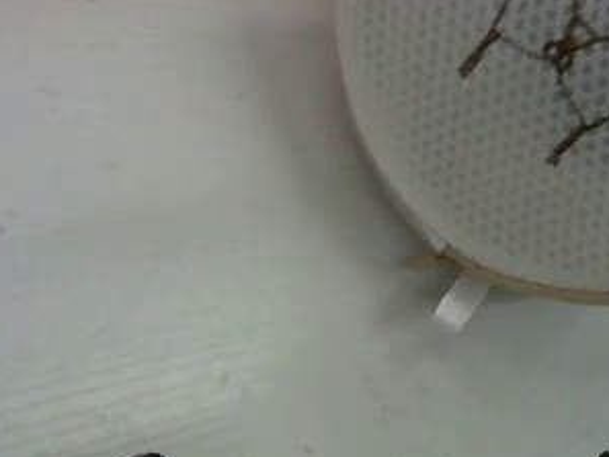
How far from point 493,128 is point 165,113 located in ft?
0.368

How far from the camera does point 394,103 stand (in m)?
0.253

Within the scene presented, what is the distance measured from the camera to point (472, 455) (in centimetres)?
27.8

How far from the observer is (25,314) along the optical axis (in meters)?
0.242

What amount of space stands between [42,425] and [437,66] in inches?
6.03

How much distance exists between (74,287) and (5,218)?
0.091 ft

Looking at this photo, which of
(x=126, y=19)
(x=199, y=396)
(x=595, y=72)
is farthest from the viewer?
(x=126, y=19)

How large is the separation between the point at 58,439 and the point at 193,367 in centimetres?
4.4

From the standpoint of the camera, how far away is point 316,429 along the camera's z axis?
10.25 inches

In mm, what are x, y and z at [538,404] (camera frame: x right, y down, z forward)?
(91, 68, 297)

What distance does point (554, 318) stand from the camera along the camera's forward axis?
0.317 metres

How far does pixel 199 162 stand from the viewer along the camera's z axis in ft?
0.926

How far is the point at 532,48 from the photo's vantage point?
0.732ft

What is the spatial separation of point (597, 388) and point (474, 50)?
6.18 inches

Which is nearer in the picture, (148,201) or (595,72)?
(595,72)

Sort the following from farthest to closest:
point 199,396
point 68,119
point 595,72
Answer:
1. point 68,119
2. point 199,396
3. point 595,72

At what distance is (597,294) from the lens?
0.231m

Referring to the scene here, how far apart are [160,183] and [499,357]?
0.138 meters

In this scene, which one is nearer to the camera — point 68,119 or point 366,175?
point 68,119

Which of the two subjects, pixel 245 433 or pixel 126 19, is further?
pixel 126 19

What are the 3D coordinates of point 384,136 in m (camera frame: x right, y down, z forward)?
(0.026, -0.029, 0.259)

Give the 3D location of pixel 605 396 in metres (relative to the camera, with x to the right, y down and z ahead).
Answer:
(0.124, 0.069, 0.312)

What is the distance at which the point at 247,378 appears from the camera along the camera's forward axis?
0.849 ft
